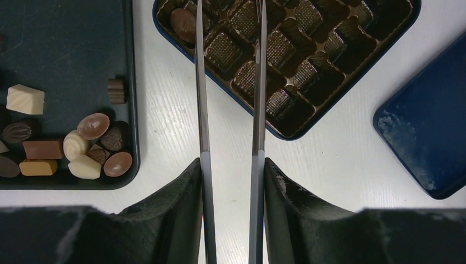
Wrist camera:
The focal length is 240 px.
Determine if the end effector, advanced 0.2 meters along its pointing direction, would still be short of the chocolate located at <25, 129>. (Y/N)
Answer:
N.
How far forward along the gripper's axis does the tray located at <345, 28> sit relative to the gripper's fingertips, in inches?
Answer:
6.2 inches.
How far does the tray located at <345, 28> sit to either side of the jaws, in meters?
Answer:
0.116 meters to the right.
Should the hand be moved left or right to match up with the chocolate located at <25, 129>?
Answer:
Left.
